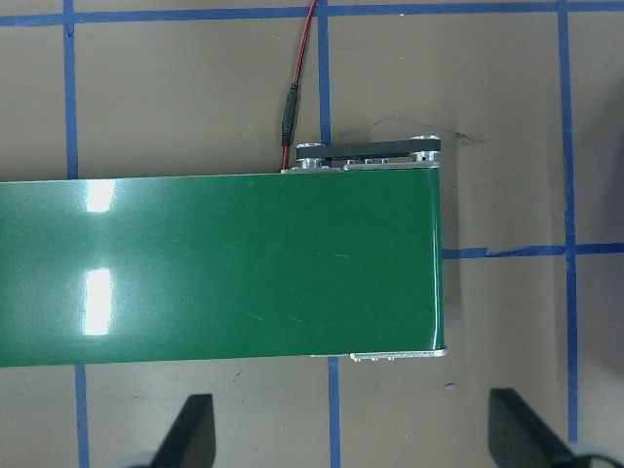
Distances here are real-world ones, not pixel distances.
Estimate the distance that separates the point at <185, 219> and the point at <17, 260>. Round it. approx. 14 centimeters
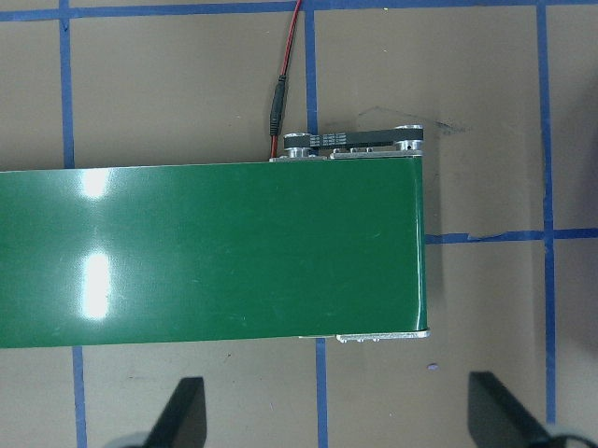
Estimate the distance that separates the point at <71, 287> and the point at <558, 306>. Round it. approx. 47 centimeters
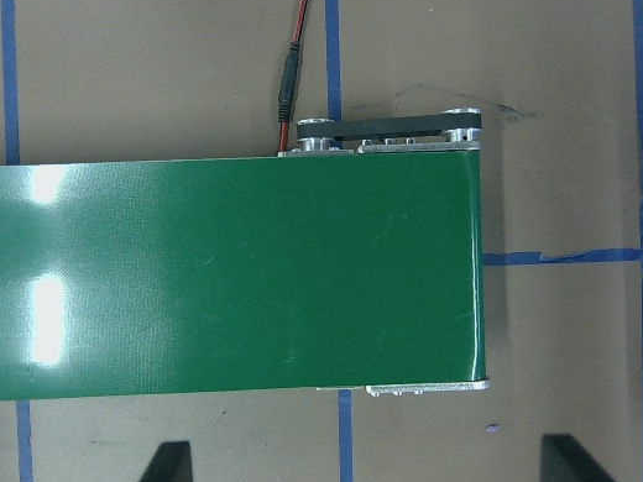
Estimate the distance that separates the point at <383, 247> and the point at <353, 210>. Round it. approx. 3 centimeters
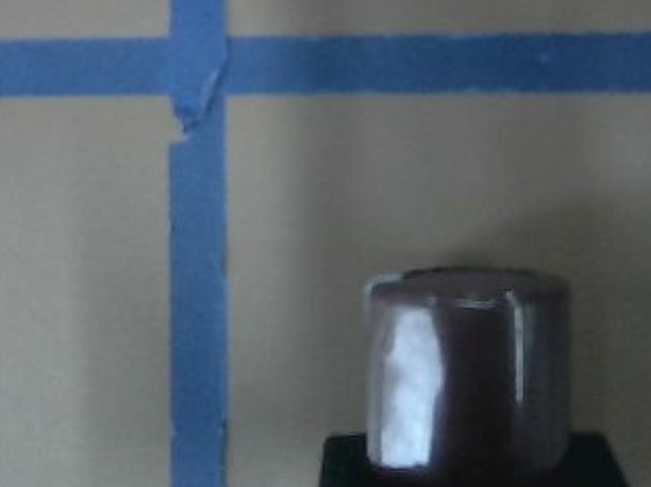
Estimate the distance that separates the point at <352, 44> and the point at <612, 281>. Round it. approx. 6 centimeters
